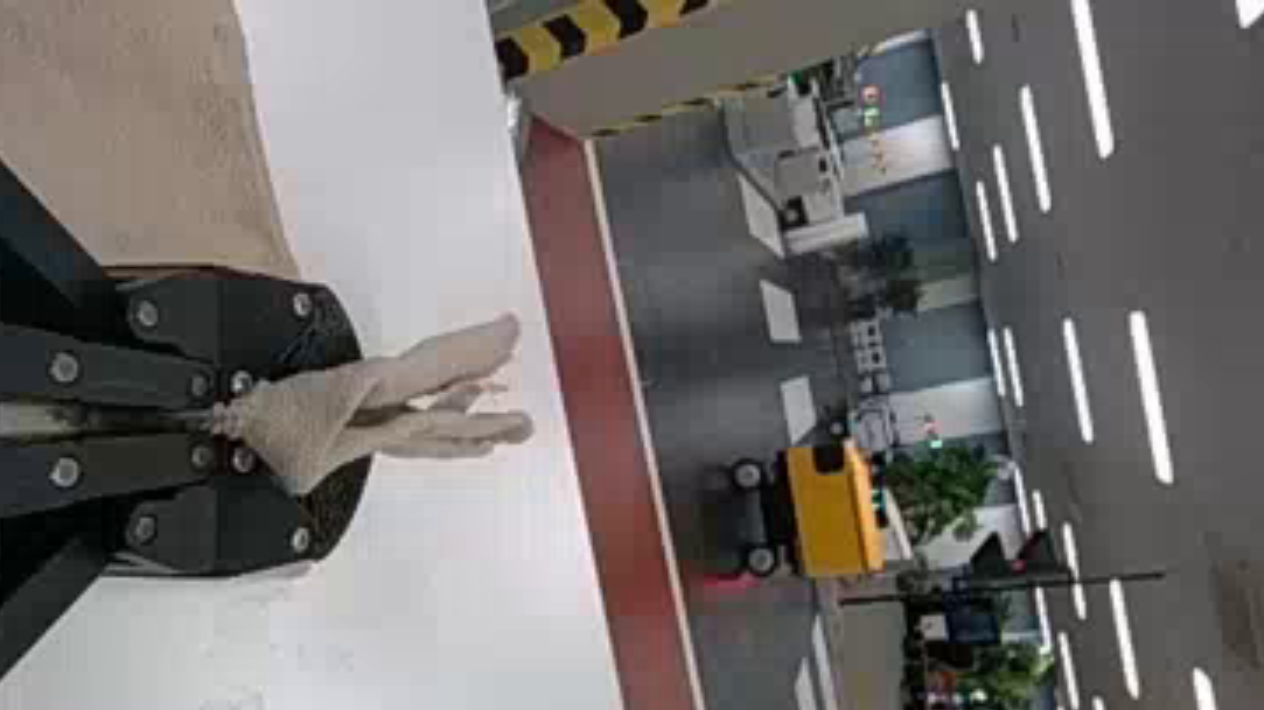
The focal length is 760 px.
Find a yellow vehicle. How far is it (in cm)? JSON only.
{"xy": [824, 529], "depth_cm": 411.3}
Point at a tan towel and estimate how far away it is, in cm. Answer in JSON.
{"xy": [117, 96], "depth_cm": 25.7}
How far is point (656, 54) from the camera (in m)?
2.350
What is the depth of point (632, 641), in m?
2.916
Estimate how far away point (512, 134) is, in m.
2.177
